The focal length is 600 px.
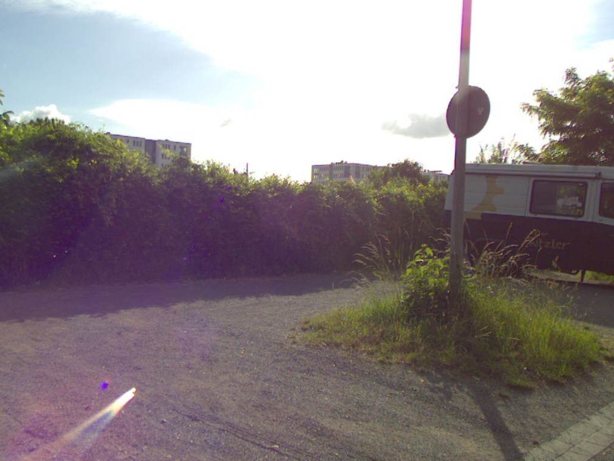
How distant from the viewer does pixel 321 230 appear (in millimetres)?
14180

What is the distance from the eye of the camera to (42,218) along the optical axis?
868 centimetres

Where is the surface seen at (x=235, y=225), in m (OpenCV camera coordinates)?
(-1.45, -0.10, 11.96)

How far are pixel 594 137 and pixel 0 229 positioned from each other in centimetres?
1450

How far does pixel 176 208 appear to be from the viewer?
36.0ft

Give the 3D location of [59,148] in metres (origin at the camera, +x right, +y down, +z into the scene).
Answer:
(-4.18, -1.34, 9.61)

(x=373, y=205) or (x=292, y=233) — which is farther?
(x=373, y=205)

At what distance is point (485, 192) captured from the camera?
15.9 metres

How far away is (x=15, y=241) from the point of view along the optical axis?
846 cm

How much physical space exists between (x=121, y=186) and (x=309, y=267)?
4.92 meters

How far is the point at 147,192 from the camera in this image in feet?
33.8

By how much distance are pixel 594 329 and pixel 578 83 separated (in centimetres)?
1216

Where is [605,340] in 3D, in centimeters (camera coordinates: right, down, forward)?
(360, 130, 822)

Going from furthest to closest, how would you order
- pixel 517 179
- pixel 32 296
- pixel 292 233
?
pixel 517 179 → pixel 292 233 → pixel 32 296

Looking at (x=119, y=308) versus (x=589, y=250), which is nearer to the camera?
(x=119, y=308)

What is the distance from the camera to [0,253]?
8207mm

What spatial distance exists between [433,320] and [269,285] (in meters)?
3.95

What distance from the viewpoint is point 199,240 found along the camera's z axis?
1122 cm

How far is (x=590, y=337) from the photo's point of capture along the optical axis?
7.72 metres

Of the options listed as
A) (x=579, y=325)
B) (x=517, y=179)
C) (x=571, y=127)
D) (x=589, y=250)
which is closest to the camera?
(x=579, y=325)

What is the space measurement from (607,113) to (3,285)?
46.8ft

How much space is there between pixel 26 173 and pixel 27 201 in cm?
42

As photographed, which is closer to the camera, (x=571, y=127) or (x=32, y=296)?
(x=32, y=296)
